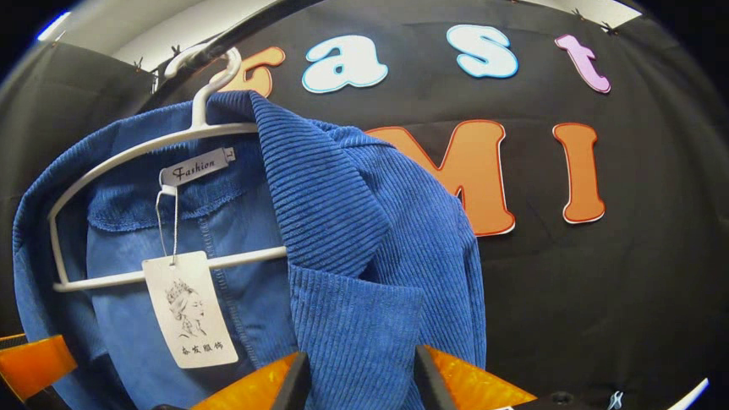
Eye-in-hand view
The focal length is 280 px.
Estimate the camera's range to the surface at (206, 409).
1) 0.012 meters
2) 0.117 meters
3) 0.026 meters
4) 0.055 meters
4

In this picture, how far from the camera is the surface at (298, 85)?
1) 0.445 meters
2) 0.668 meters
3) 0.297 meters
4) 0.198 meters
2

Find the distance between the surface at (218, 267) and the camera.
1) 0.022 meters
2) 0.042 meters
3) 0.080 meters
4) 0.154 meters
4

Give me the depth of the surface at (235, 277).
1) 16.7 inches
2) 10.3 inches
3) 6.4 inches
3

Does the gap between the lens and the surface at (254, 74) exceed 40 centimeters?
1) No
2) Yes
2

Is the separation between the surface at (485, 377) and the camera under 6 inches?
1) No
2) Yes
2

